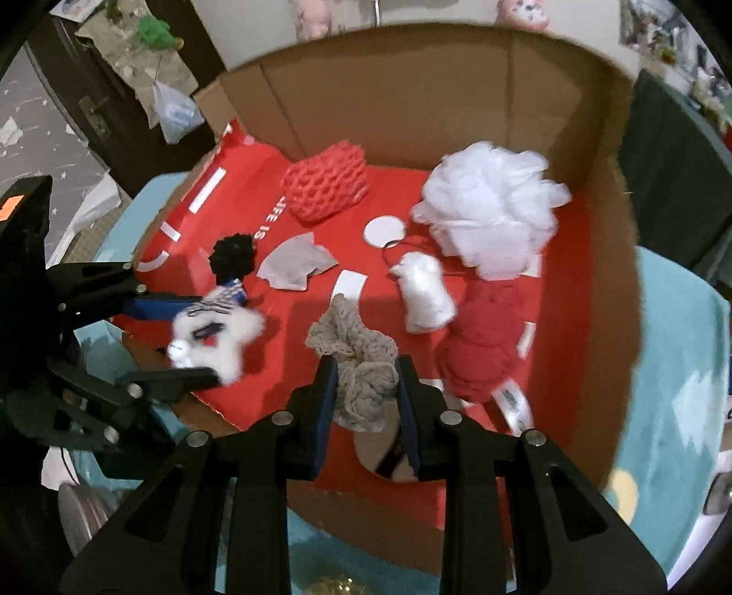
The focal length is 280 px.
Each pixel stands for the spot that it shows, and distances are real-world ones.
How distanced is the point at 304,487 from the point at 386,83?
268mm

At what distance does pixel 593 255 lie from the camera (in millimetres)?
130

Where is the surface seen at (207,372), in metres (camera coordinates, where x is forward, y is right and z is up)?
(0.126, -0.080, -0.041)

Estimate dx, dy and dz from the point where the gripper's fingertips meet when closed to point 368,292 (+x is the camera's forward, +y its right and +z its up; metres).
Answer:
(0.061, 0.002, 0.036)

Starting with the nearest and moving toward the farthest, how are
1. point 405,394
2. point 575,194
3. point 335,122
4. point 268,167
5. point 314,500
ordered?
point 405,394 < point 314,500 < point 575,194 < point 335,122 < point 268,167

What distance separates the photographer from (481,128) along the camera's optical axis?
17.1cm

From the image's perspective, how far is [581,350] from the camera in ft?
0.382

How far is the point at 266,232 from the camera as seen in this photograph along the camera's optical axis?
250mm

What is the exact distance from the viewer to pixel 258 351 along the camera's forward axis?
188 millimetres

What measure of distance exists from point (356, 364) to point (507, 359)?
0.238 feet

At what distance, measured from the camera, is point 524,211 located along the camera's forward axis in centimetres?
13.9

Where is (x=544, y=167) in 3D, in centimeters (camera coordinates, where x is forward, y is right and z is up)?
(13.1, 10.8, 7.4)

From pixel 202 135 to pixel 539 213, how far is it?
151.9 cm

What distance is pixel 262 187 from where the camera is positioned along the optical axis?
0.276 metres

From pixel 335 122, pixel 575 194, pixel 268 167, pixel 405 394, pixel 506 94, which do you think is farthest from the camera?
pixel 268 167

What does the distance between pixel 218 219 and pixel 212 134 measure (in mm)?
1320

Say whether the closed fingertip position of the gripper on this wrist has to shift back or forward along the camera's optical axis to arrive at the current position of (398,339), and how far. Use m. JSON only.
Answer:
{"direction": "forward", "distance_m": 0.041}

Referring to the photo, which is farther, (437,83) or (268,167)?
(268,167)

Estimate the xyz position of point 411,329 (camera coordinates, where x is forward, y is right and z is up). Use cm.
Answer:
(16.1, 2.8, -2.2)

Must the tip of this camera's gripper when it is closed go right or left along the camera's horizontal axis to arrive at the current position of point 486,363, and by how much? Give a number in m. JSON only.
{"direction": "right", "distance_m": 0.058}

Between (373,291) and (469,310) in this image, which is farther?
(373,291)

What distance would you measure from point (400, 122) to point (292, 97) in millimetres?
105

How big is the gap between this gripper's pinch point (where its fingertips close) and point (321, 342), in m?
0.026

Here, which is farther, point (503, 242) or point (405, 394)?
point (503, 242)

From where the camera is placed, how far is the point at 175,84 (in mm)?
805

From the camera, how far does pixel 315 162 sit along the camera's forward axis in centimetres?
19.5

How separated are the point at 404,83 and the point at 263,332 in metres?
0.211
